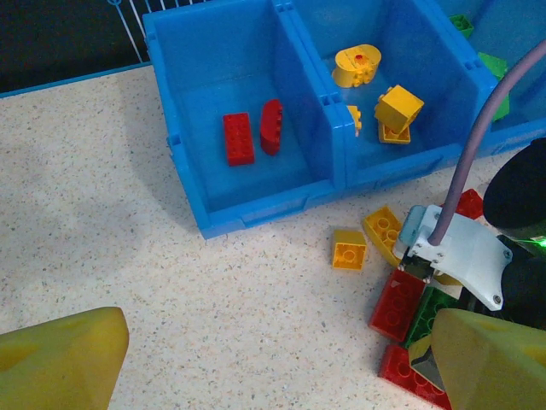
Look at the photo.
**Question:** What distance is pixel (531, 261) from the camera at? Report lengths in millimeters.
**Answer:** 215 millimeters.

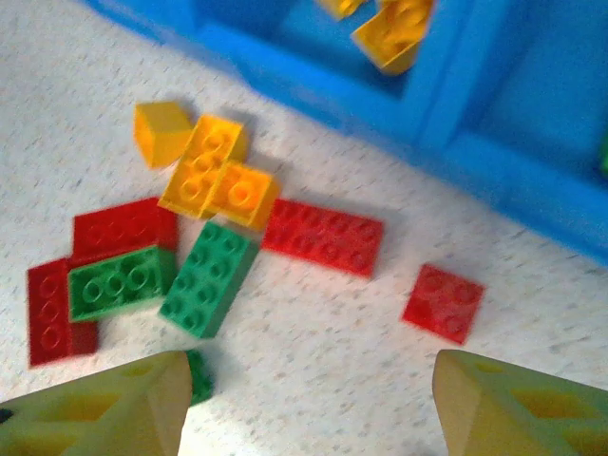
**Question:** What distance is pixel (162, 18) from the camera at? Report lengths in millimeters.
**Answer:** 217 millimeters.

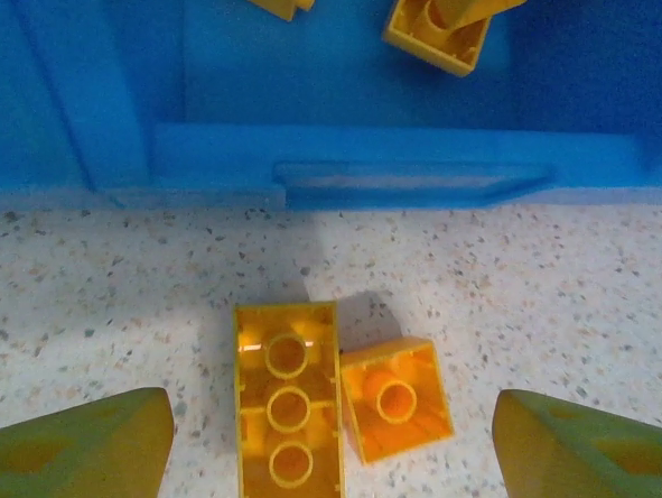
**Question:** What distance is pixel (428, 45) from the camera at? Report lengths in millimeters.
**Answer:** 150 millimeters.

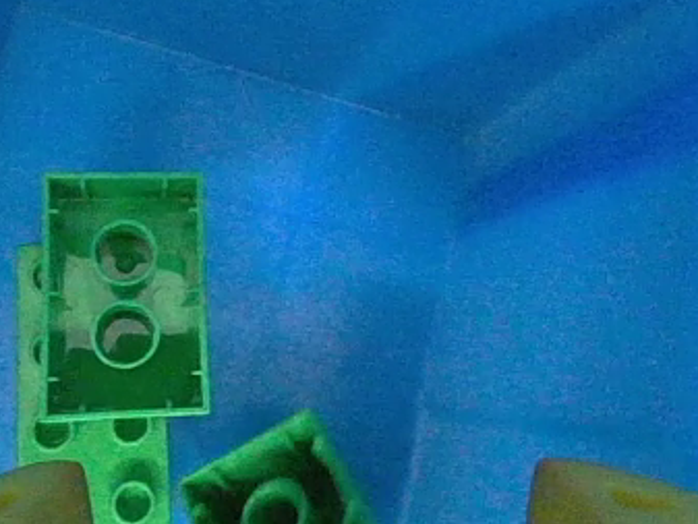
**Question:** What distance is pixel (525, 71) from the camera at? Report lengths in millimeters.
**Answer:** 172 millimeters.

